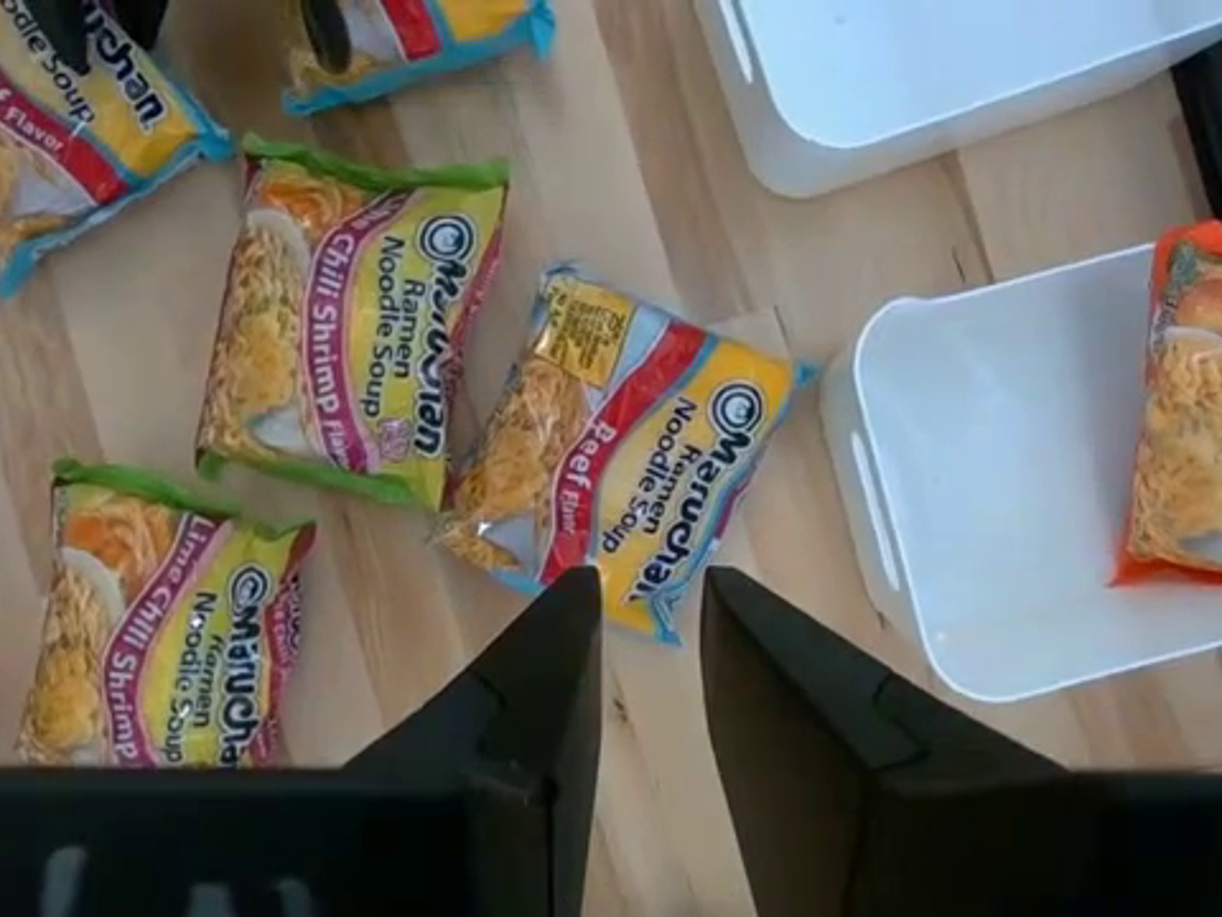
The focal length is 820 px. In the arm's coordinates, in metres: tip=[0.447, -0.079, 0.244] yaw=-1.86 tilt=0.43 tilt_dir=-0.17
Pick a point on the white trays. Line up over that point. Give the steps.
White trays: at (1024, 510)
Spot straight below the gripper: (627, 554)
Gap right in the image ≈ 0.169 m
Gap up in the image ≈ 0.018 m
Image right, in the arm's axes = (cos(yaw), sin(yaw)) = (cos(-1.86), sin(-1.86)) = (-0.285, -0.958)
Image up, in the arm's axes = (-sin(yaw), cos(yaw)) = (0.958, -0.285)
Move = gap right · image right + gap up · image up = 0.169 · (-0.285, -0.958) + 0.018 · (0.958, -0.285) = (-0.031, -0.167) m
Target = tip + move = (0.447, -0.079) + (-0.031, -0.167) = (0.416, -0.246) m
Distance to move = √((-0.031)² + (-0.167)²) = 0.170 m
Lined up already (within 0.02 m)? 0.170 ≥ 0.02, so no
